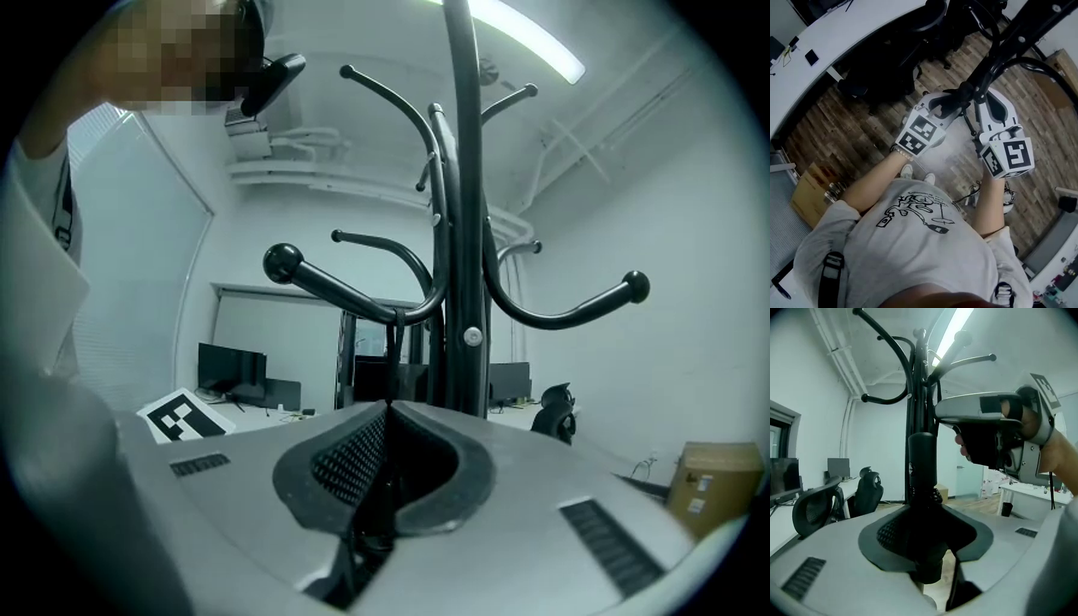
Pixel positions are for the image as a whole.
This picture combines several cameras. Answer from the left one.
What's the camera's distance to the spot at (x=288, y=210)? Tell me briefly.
I'd say 1.68 metres.
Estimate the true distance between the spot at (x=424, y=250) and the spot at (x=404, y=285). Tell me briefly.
~0.47 metres
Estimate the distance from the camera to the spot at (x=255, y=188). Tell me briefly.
The depth is 1.66 metres.
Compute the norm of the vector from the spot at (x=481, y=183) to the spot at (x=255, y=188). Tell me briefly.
They're about 2.65 metres apart.
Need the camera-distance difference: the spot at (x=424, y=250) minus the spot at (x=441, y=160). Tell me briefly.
Around 1.74 metres deeper.
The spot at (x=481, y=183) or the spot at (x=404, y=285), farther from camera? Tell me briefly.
That would be the spot at (x=404, y=285).
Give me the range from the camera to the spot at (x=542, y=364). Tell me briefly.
Depth: 1.75 metres.
